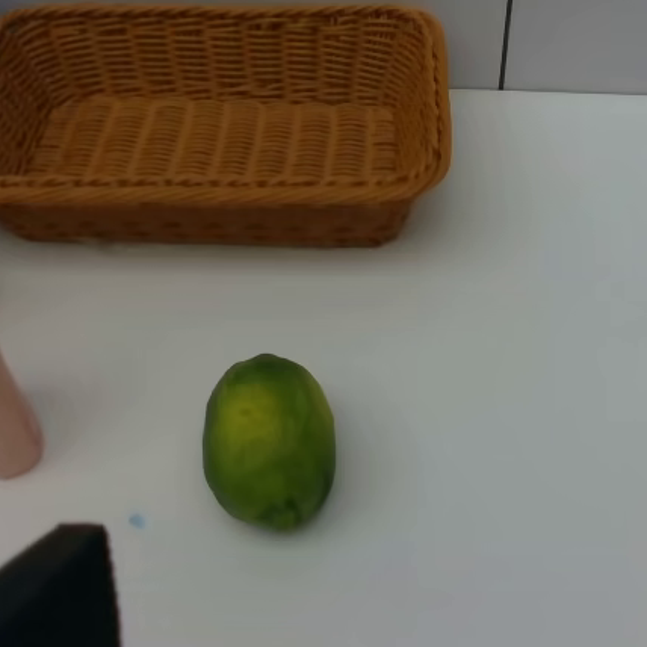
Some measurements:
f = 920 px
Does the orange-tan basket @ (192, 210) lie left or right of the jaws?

Left.

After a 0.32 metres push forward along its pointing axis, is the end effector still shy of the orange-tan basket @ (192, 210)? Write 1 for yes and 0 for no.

1

